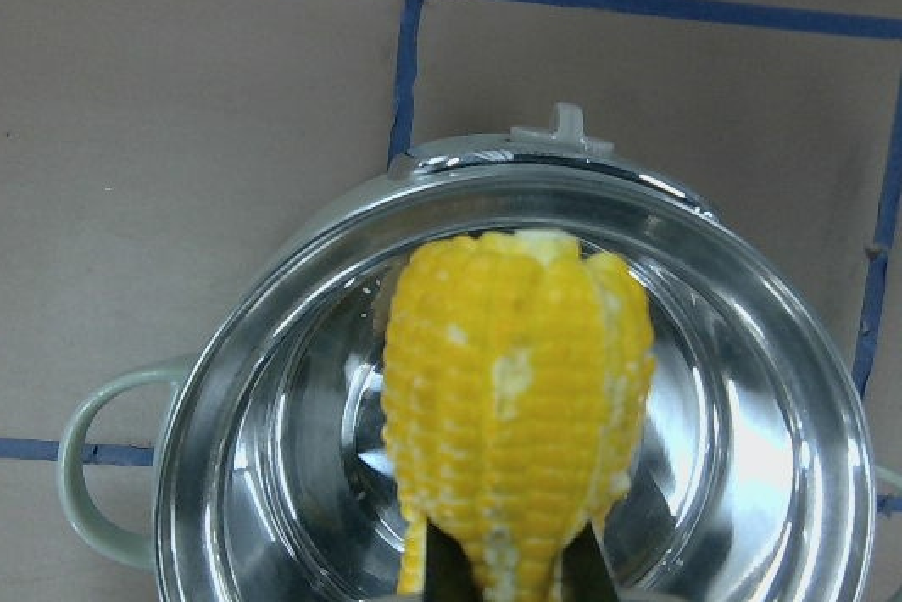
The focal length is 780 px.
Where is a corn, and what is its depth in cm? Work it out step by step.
Pixel: (517, 343)
Edges: (390, 457), (629, 457)
Size in pixels = 629 - 390 = 239 px
Physical size: about 4.8 cm
Distance from the camera = focal length * physical size / size in pixels = 780 * 4.8 / 239 = 15.7 cm
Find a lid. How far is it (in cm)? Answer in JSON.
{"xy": [743, 518], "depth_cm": 30.5}
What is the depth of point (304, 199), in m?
0.375
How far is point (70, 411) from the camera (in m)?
0.385
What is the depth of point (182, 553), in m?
0.262
